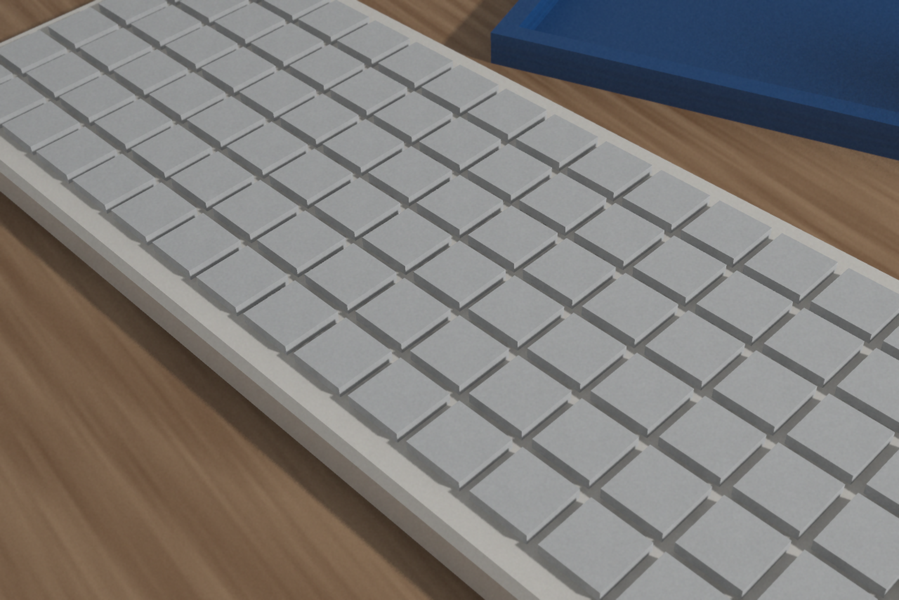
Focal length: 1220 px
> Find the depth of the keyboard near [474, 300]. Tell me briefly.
294 millimetres, roughly.
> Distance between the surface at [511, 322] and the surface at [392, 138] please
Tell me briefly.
Looks like 80 millimetres.
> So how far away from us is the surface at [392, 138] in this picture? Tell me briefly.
339 millimetres.
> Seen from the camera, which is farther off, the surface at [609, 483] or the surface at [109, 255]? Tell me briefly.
It would be the surface at [109, 255].
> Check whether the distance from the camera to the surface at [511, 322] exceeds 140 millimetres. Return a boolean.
true
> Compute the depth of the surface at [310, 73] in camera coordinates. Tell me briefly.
That's 364 millimetres.
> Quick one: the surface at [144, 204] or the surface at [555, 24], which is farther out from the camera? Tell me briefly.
The surface at [555, 24] is further.
